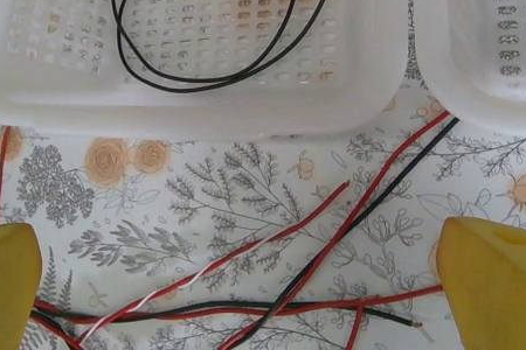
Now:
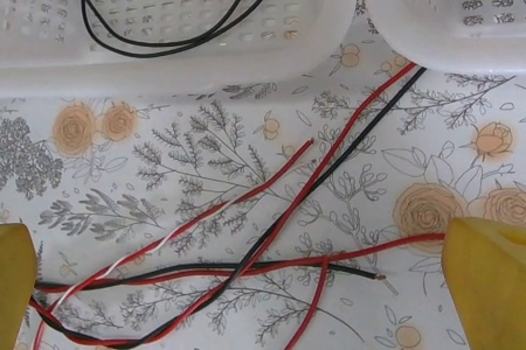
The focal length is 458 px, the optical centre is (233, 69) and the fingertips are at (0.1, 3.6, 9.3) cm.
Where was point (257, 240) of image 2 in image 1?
[291, 280]
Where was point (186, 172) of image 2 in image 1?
[219, 207]
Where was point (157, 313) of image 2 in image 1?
[187, 348]
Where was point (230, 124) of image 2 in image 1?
[265, 162]
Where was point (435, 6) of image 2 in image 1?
[474, 57]
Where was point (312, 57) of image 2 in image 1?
[361, 114]
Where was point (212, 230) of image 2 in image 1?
[244, 267]
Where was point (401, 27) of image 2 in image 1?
[448, 82]
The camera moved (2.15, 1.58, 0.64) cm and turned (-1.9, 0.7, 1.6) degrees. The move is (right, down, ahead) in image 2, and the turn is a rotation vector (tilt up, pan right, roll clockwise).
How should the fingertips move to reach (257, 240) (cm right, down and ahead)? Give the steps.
Match in image 1: (291, 280)
Lens distortion: small
Without the rotation = (291, 280) rotated by (1.9, -0.7, -1.6) degrees = (290, 260)
Shift in x = 290 - 257 = 33 px
Pixels from centre = 290 - 233 = 57 px
Depth = (focal length * move right - pixels from centre * move ahead) / shift = (458 * 2.15 - 57 * 0.64) / 33 = (984.7 - 36.48) / 33 = 948.22 / 33 = 28.7 cm
Right of the camera = (x - centre x) * depth / focal length = (257 - 233) * 28.7 / 458 = 1.5 cm
Down from the camera = (y - centre y) * depth / focal length = (240 - 69) * 28.7 / 458 = 10.7 cm
From the fingertips = (right, down, depth) - fingertips = (1.5, 10.7, 28.7) - (0.1, 3.6, 9.3) = (1.4, 7.1, 19.4) cm
If I closed now, would that point be between the fingertips? no
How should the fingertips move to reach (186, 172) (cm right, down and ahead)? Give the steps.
Match in image 1: (219, 207)
Lens distortion: small
Without the rotation = (219, 207) rotated by (1.9, -0.7, -1.6) degrees = (217, 191)
Shift in x = 217 - 186 = 31 px
Pixels from centre = 217 - 233 = -16 px
Depth = (focal length * move right - pixels from centre * move ahead) / shift = (458 * 2.15 - (-16) * 0.64) / 31 = (984.7 - (-10.24)) / 31 = 994.94 / 31 = 32.1 cm
Right of the camera = (x - centre x) * depth / focal length = (186 - 233) * 32.1 / 458 = -3.3 cm
Down from the camera = (y - centre y) * depth / focal length = (172 - 69) * 32.1 / 458 = 7.2 cm
From the fingertips = (right, down, depth) - fingertips = (-3.3, 7.2, 32.1) - (0.1, 3.6, 9.3) = (-3.4, 3.6, 22.8) cm
If I closed now, would that point be between the fingertips? no
